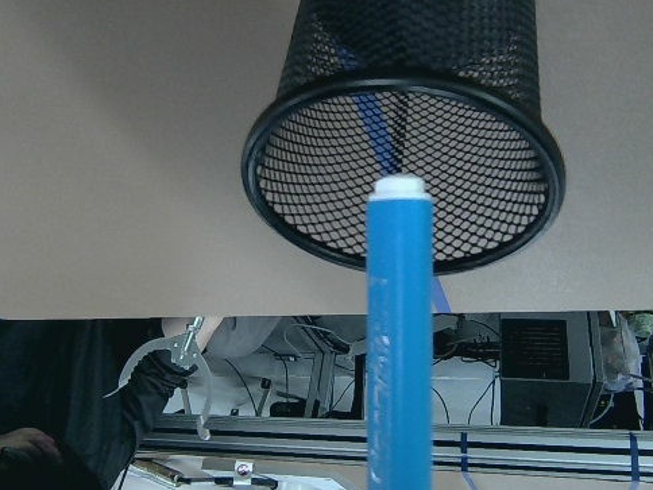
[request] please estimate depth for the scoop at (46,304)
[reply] I can't find the scoop in this picture.
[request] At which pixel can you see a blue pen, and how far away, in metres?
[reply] (397,370), 0.121 m
